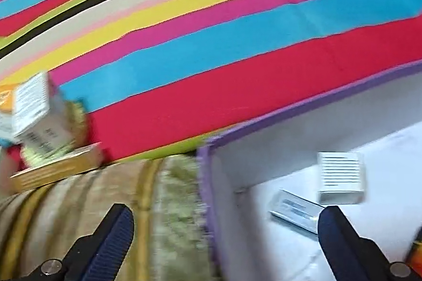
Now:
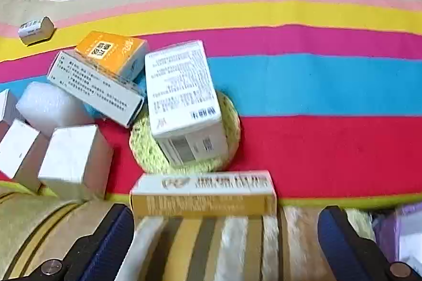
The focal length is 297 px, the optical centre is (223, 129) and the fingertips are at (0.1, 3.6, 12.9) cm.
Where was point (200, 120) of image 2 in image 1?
[35, 118]
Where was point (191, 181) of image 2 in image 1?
[47, 162]
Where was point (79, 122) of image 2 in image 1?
out of view
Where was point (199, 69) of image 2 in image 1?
[41, 86]
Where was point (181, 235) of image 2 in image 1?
[32, 197]
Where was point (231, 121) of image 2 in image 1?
[75, 116]
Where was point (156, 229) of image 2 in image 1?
[22, 198]
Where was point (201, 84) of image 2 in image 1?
[40, 95]
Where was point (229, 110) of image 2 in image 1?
[74, 109]
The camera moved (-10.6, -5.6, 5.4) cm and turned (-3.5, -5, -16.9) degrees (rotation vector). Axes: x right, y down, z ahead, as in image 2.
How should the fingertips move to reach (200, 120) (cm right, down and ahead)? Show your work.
Same point in image 1: (35, 118)
Lens distortion: too large to triangulate
Depth by eye ≈ 15.2 cm
Right of the camera = (x − centre x) × depth / focal length = (200 − 223) × 15.2 / 297 = -1.2 cm
Down from the camera = (y − centre y) × depth / focal length = (120 − 129) × 15.2 / 297 = -0.5 cm
From the fingertips = (right, down, depth) − fingertips = (-1.2, -0.5, 15.2) − (0.1, 3.6, 12.9) = (-1.3, -4.1, 2.3) cm
Between the fingers? no
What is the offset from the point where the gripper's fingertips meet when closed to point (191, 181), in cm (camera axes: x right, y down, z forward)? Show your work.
Same point in image 1: (47, 162)
Lens distortion: too large to triangulate
Depth by eye ≈ 16.6 cm
Right of the camera = (x − centre x) × depth / focal length = (191 − 223) × 16.6 / 297 = -1.8 cm
Down from the camera = (y − centre y) × depth / focal length = (181 − 129) × 16.6 / 297 = 2.9 cm
From the fingertips = (right, down, depth) − fingertips = (-1.8, 2.9, 16.6) − (0.1, 3.6, 12.9) = (-1.9, -0.7, 3.7) cm
Between the fingers? no
